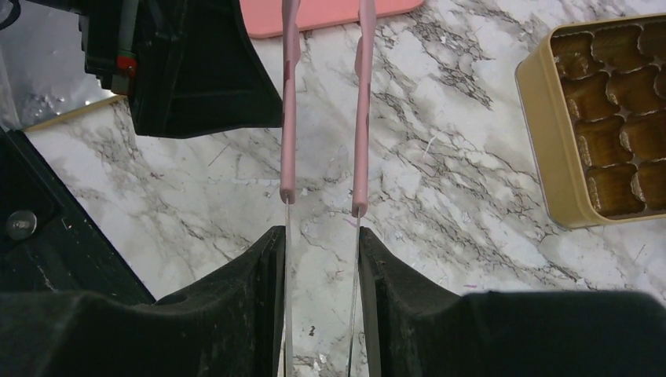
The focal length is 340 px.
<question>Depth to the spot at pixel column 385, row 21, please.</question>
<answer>37cm</answer>
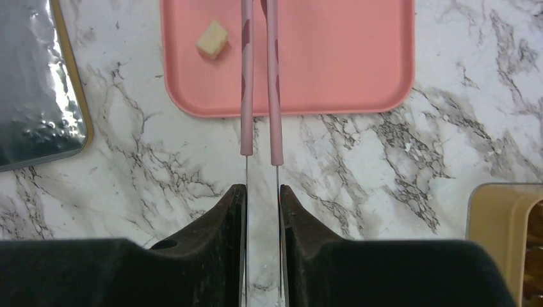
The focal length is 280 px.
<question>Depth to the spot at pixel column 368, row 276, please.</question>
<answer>3cm</answer>
